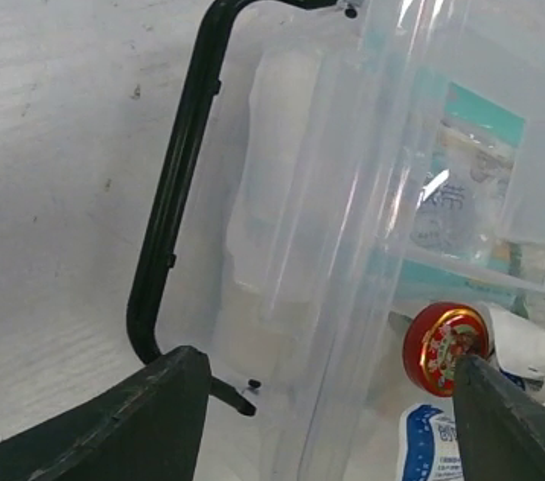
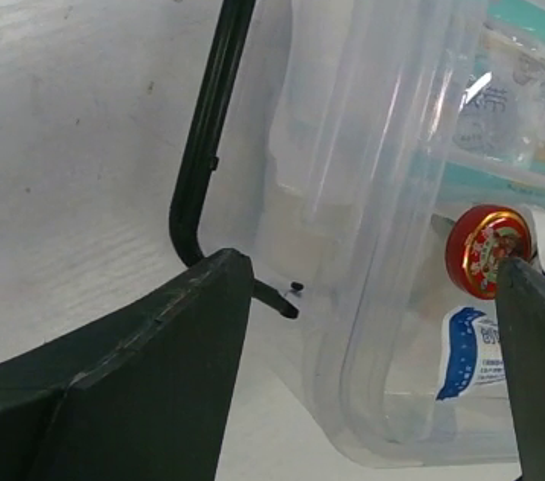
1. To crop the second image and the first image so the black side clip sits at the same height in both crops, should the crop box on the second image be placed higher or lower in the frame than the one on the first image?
higher
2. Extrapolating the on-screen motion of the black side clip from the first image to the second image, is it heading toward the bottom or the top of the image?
the top
